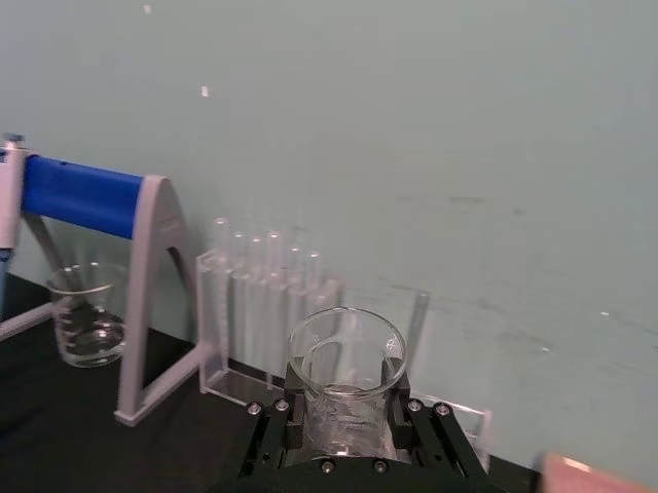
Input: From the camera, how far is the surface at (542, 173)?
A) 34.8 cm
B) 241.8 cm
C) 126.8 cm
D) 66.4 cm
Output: A)
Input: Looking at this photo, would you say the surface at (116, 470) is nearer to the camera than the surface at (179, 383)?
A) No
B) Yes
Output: B)
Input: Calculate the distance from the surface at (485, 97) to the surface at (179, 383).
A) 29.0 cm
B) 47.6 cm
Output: B)
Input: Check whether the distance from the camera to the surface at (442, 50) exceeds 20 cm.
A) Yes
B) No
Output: A)
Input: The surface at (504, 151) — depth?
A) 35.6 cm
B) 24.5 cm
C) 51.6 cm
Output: A)
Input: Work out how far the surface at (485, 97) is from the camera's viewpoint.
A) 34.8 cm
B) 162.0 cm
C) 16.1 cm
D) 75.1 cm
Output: A)
